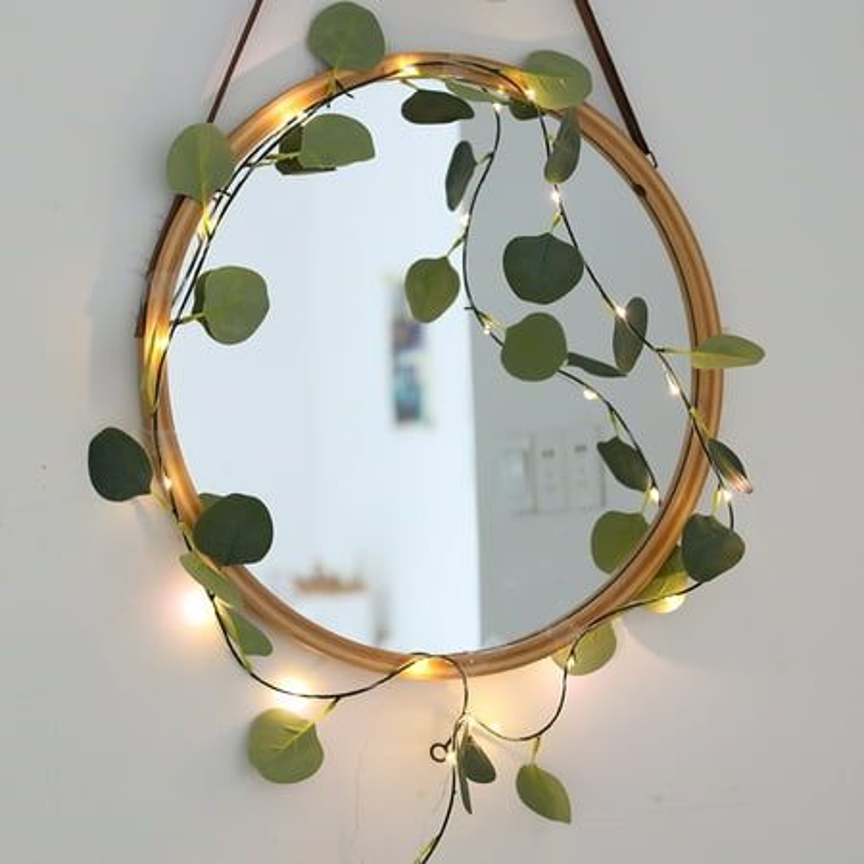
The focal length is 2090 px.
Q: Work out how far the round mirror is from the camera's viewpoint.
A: 4.6 feet
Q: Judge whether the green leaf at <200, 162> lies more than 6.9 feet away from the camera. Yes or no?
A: No
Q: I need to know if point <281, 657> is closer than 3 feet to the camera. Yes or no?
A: No
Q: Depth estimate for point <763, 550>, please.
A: 4.9 feet
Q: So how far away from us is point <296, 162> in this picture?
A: 4.5 feet
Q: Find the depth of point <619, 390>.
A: 4.7 feet
